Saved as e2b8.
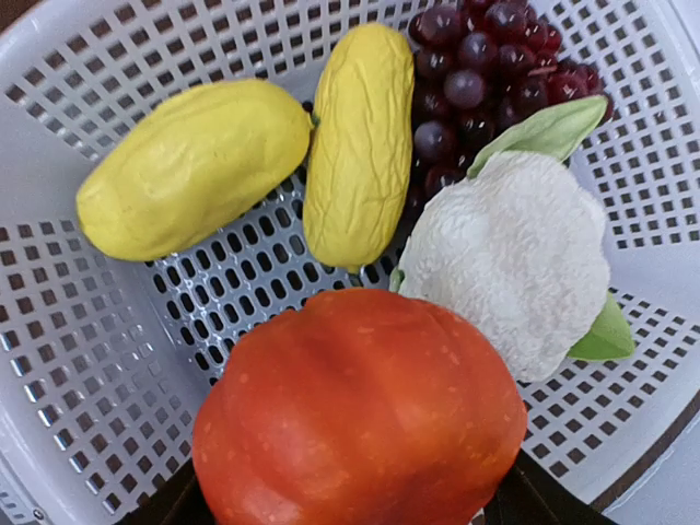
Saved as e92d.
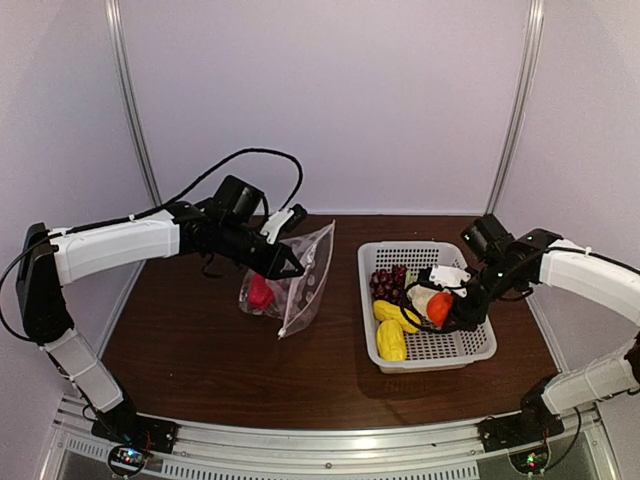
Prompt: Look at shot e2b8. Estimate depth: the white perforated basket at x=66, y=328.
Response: About 12.0 centimetres

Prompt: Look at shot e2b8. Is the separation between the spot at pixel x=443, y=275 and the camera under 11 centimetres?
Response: No

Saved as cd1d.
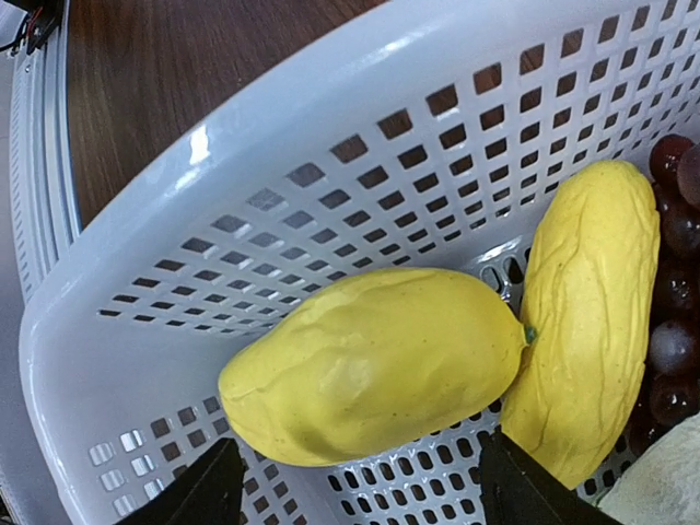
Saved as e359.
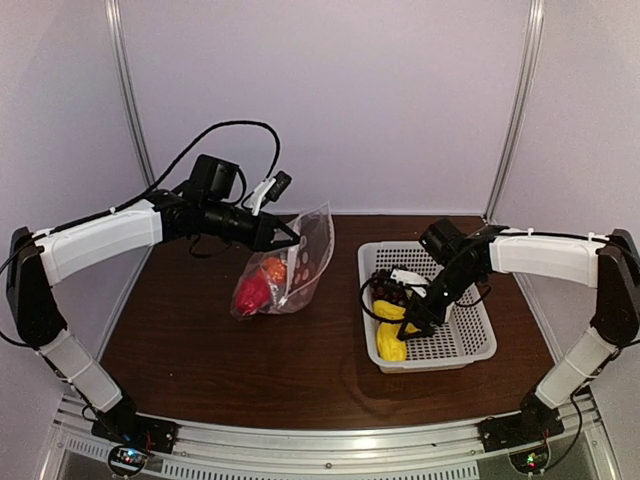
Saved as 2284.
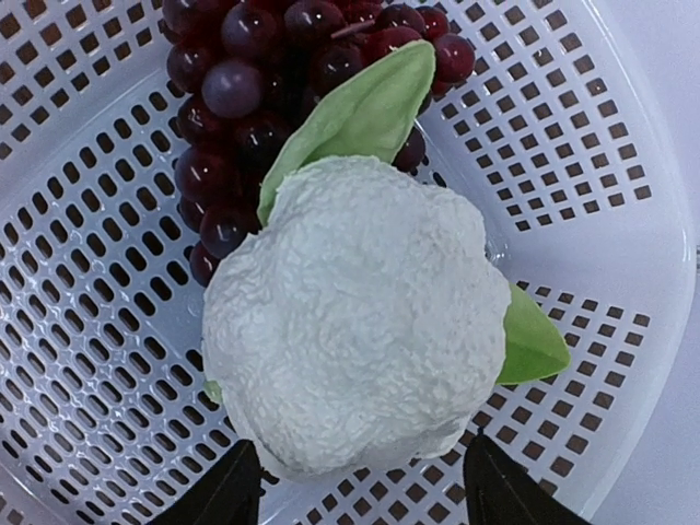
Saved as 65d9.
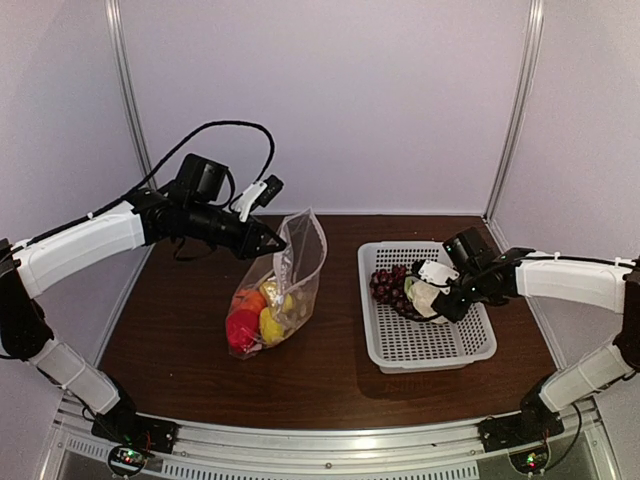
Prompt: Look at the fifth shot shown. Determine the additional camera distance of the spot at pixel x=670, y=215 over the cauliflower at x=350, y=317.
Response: About 4.2 centimetres

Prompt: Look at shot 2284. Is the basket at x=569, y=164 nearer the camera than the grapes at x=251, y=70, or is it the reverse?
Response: The grapes

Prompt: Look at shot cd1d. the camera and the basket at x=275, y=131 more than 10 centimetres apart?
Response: No

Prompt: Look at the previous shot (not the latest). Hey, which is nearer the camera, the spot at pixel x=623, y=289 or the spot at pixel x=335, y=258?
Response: The spot at pixel x=335, y=258

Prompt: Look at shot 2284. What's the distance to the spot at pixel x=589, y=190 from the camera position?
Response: About 14.7 centimetres

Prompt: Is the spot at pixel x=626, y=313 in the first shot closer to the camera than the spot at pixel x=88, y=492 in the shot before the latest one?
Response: No

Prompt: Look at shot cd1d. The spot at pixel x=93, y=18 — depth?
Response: About 24.2 centimetres

